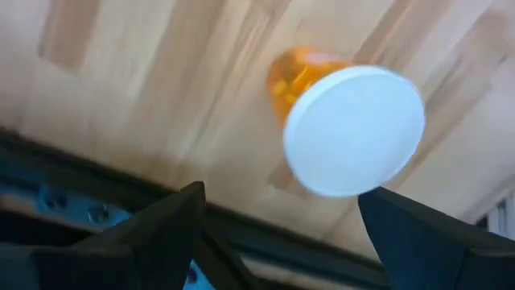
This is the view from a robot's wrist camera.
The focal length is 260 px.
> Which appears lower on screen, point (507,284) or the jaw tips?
Point (507,284) is lower in the photo.
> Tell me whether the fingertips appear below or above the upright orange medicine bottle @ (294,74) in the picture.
In the picture, the fingertips are below the upright orange medicine bottle @ (294,74).
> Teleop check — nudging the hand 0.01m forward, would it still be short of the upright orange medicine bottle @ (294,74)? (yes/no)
Yes.
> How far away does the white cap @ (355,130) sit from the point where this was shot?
Approximately 0.08m.
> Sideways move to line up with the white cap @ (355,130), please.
It comes to 0.02m right.
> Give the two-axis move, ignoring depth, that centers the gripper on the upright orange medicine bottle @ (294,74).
Just 0.01m right and 0.05m up.
